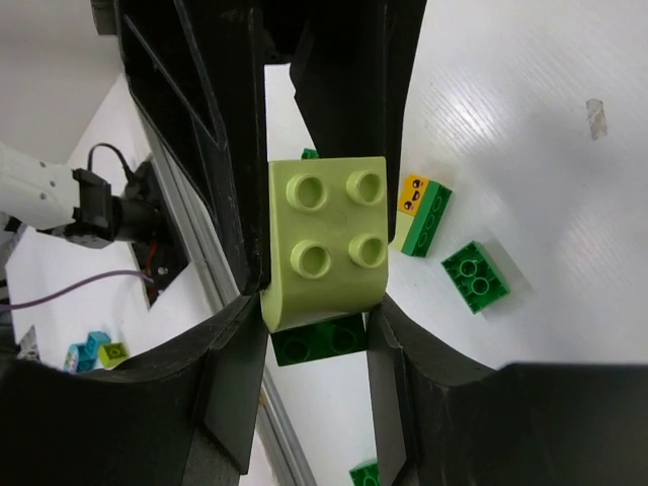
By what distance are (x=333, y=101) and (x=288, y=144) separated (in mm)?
339

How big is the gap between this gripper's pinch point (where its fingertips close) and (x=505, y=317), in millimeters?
215

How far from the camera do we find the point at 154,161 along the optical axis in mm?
583

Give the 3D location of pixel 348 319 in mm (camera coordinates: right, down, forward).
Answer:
(5, 25, 127)

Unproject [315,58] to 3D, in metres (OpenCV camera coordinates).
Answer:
(-0.006, -0.058, 0.127)

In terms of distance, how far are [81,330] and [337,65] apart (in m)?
0.768

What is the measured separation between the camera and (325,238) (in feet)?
0.323

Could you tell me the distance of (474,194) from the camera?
12.94 inches

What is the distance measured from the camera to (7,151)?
379mm

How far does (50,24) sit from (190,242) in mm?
392

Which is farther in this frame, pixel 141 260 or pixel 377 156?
pixel 141 260

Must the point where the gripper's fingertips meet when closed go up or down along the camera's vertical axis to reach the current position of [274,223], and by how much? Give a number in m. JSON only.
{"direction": "up", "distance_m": 0.023}

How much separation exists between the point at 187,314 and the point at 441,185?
378 millimetres

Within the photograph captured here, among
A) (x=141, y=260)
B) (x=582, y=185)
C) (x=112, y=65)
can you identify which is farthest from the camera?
(x=112, y=65)

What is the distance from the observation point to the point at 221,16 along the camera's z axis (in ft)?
0.254

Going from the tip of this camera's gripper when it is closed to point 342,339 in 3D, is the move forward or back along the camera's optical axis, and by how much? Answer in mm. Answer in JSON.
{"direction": "back", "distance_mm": 21}

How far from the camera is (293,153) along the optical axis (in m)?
0.447

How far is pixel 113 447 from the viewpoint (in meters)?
0.048

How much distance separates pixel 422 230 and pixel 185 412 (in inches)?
11.12

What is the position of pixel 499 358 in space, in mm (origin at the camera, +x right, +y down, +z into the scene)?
(129, 92, 307)

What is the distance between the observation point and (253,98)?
86 mm

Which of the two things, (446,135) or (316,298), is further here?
(446,135)

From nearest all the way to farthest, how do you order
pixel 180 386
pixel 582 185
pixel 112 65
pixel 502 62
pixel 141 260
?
pixel 180 386 < pixel 582 185 < pixel 502 62 < pixel 141 260 < pixel 112 65

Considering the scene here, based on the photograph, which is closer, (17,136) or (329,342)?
(329,342)

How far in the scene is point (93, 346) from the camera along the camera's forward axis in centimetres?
64.2

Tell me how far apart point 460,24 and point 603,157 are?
16.8 centimetres

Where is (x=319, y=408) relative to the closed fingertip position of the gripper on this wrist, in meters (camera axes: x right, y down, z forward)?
(-0.008, 0.151, 0.250)
